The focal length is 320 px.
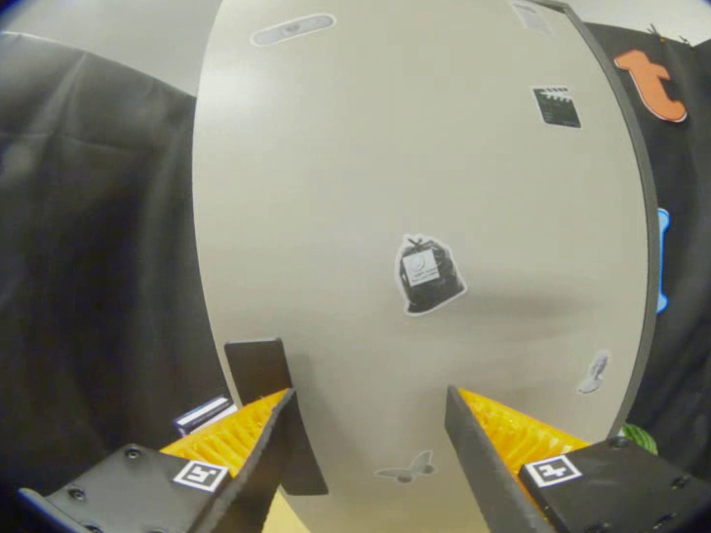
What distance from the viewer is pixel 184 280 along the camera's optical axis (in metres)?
0.861

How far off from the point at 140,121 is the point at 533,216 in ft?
3.222

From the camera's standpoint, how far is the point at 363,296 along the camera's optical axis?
0.153m

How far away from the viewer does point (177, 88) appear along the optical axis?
77.4 cm

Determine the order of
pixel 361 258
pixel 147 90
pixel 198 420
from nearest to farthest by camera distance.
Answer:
pixel 361 258
pixel 198 420
pixel 147 90

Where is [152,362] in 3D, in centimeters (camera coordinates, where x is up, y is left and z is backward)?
(-28.7, 54.0, -68.2)

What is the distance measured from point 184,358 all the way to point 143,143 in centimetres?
71.1

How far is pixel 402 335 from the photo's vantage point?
15.4cm

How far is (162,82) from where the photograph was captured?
27.59 inches

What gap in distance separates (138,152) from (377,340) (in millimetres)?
903

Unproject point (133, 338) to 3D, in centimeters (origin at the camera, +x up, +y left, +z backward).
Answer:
(-20.4, 56.4, -64.3)

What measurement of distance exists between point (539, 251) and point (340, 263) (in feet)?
0.342

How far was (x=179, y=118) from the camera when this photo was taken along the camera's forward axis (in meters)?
0.818

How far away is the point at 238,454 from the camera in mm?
88

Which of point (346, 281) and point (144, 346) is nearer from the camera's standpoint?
point (346, 281)

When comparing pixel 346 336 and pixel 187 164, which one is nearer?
pixel 346 336

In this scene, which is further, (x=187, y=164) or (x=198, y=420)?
(x=187, y=164)

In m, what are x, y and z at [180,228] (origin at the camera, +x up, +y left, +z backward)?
(0.131, 0.530, -0.860)

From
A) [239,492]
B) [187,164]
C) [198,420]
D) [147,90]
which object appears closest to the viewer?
[239,492]

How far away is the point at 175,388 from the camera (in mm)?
732

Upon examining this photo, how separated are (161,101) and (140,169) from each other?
278 mm

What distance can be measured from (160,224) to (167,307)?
0.264 m

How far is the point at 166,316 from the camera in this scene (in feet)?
2.514
